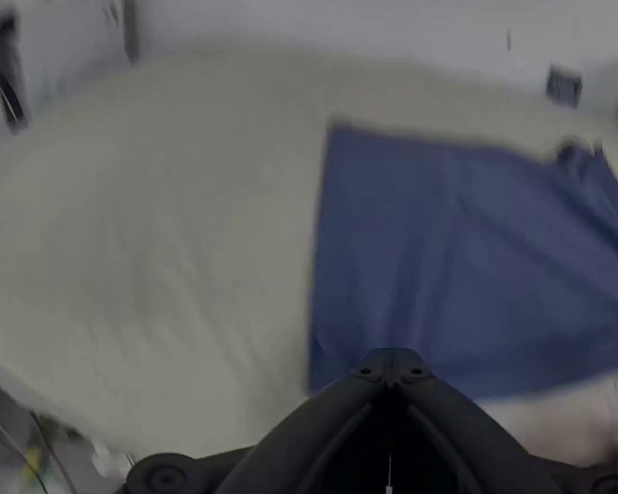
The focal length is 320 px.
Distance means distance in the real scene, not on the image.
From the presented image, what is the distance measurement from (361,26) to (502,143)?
80.8 centimetres

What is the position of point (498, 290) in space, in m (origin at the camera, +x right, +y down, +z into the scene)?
(0.203, 0.052, 0.310)

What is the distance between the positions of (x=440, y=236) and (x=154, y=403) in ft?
1.146

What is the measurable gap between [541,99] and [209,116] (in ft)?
3.382

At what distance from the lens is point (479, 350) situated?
268 millimetres

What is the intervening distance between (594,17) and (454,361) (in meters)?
1.441

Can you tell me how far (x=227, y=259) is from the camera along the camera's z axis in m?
0.345

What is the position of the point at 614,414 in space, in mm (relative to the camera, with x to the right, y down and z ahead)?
(302, 196, 205)

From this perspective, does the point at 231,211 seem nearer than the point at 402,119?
Yes

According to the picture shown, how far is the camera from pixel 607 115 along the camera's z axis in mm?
793

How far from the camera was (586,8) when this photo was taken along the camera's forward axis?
0.673 m

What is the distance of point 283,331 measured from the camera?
0.290 meters

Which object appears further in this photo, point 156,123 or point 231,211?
point 156,123

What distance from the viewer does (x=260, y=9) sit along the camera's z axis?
104.5cm

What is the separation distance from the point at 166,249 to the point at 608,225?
0.623m

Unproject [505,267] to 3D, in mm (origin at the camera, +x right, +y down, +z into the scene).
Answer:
(226, 28, 330)

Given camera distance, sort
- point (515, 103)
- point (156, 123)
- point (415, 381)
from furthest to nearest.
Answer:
point (515, 103) → point (156, 123) → point (415, 381)

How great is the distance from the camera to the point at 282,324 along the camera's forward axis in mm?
295

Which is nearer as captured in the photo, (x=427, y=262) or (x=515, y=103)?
(x=427, y=262)

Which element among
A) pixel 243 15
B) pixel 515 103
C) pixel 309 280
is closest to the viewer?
pixel 309 280

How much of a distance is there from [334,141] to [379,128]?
10.6 centimetres

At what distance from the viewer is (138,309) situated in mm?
309

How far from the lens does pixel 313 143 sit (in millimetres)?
507
